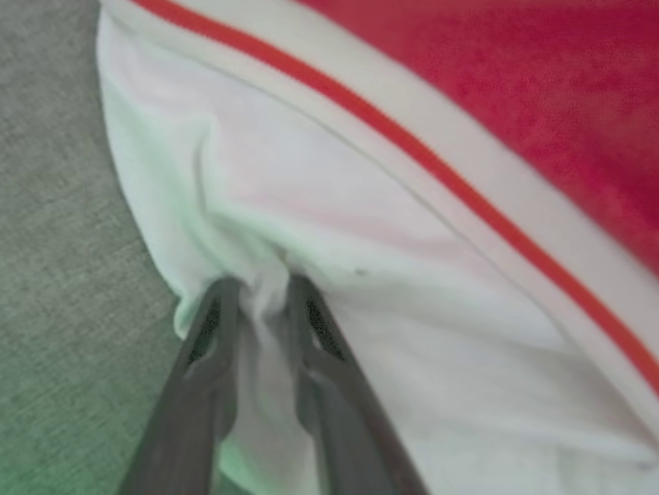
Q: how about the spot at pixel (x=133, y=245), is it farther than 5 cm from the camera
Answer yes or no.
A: yes
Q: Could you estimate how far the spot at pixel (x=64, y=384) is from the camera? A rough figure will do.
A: 8 cm
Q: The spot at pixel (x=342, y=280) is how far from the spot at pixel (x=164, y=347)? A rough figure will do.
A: 4 cm
